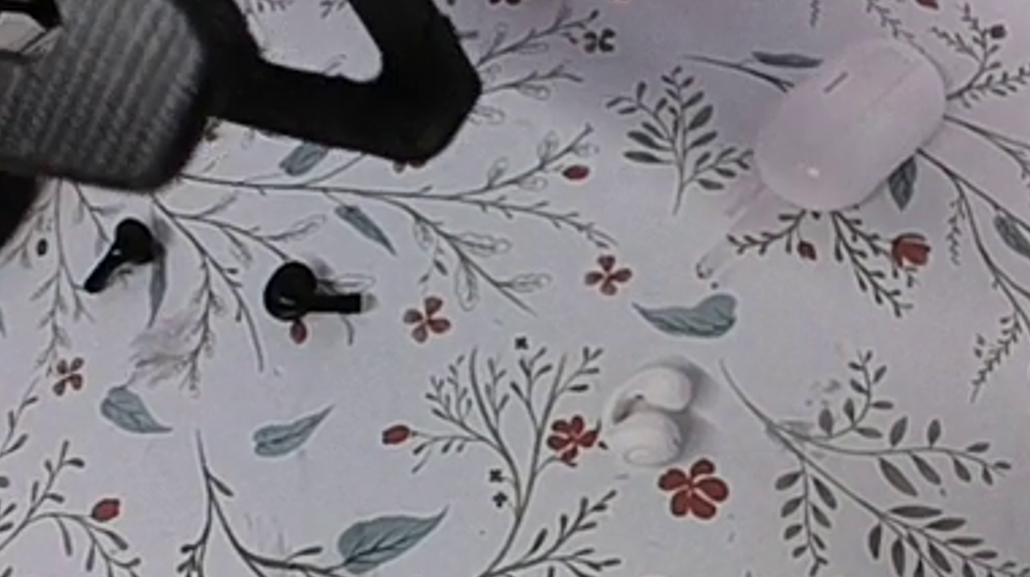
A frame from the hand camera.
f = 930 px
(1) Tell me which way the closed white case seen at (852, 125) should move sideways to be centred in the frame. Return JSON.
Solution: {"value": "left"}
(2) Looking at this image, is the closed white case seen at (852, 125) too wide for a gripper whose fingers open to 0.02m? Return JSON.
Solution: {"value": true}
